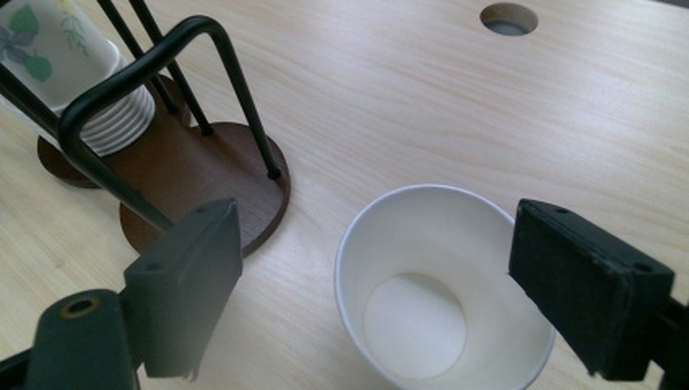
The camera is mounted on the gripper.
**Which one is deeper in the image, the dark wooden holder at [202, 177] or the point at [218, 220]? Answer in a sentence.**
Seen from the camera, of the point at [218, 220] and the dark wooden holder at [202, 177] the further one is the dark wooden holder at [202, 177].

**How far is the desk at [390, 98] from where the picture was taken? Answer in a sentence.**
Seen from the camera, the desk at [390, 98] lies at a depth of 26.7 centimetres.

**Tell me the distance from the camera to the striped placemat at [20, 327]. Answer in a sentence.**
There isn't a striped placemat in this view.

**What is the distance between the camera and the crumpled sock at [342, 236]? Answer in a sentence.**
I can't see the crumpled sock here.

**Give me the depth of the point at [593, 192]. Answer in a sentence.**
Measured from the camera, the point at [593, 192] is 21.7 centimetres away.

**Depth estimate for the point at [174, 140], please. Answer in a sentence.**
The depth at the point at [174, 140] is 24.4 centimetres.

